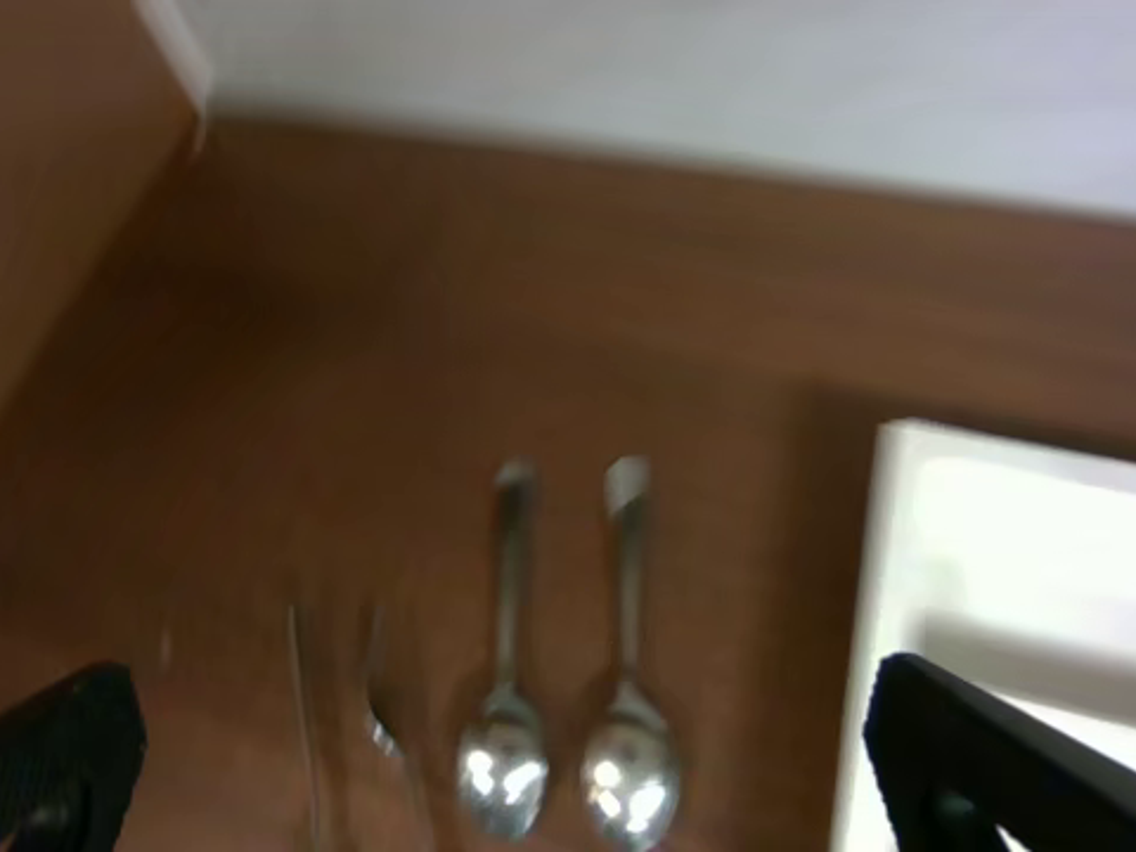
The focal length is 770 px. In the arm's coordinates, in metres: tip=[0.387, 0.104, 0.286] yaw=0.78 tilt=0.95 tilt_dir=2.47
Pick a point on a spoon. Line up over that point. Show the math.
Spoon: at (633, 784)
Going straight down, the gripper lands at: (615, 795)
Offset right in the picture ≈ 0.008 m
Offset up in the picture ≈ 0.005 m
Picture right, in the arm's axes = (cos(yaw), sin(yaw)) = (cos(0.78), sin(0.78)) = (0.711, 0.703)
Picture up, in the arm's axes = (-sin(yaw), cos(yaw)) = (-0.703, 0.711)
Move = offset right × picture right + offset up × picture up = 0.008 × (0.711, 0.703) + 0.005 × (-0.703, 0.711) = (0.002, 0.009) m
Goal = tip + move = (0.387, 0.104) + (0.002, 0.009) = (0.389, 0.113) m
Distance to move = √(0.002² + 0.009²) = 0.009 m
Lined up already (within 0.02 m)? 0.009 < 0.02, so yes
